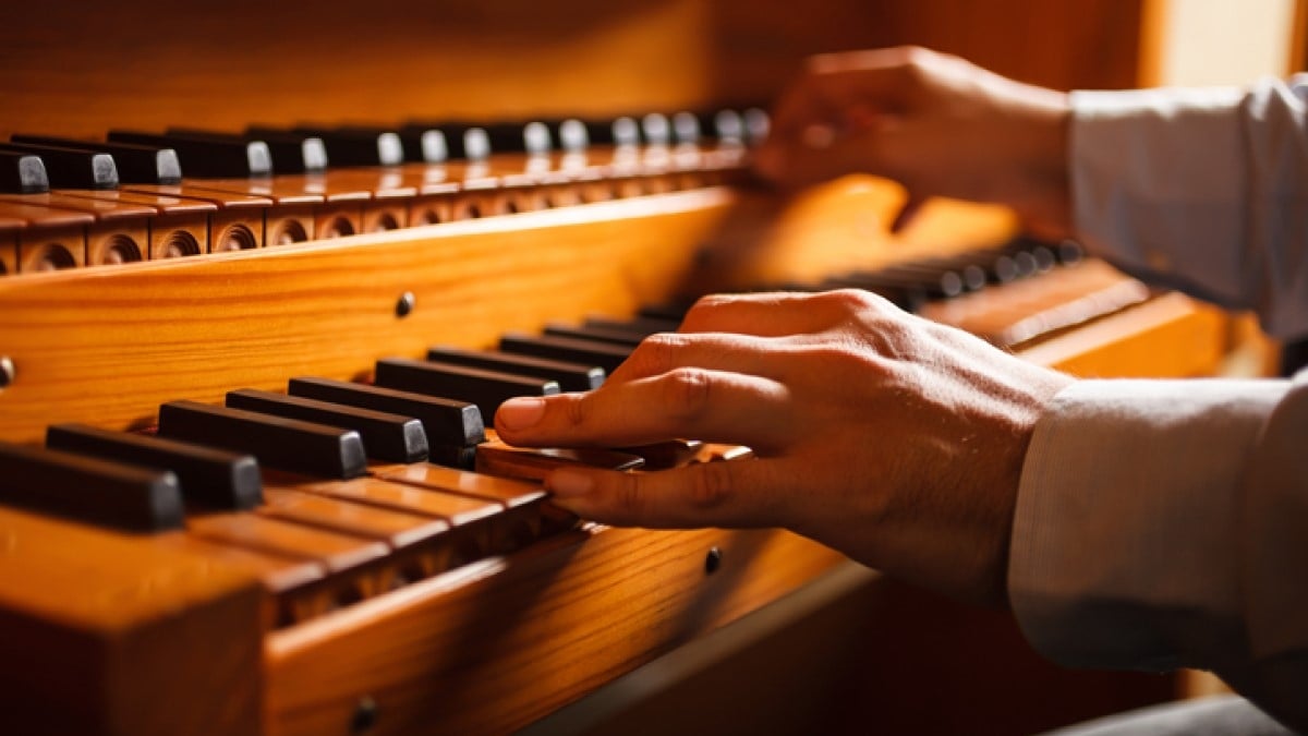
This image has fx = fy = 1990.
What width must the gripper clear to close on the shirt cuff seen at x=1137, y=521? Give it in centimeters. Round it. about 10cm
What's the distance to the shirt cuff seen at x=1137, y=521 from the camera position? Give it in centimeters. Round it. about 67cm
What's the length of the vector from the shirt cuff seen at x=1137, y=521 to the black key seen at x=174, y=456? Give it in centimeters. Round it. about 32cm
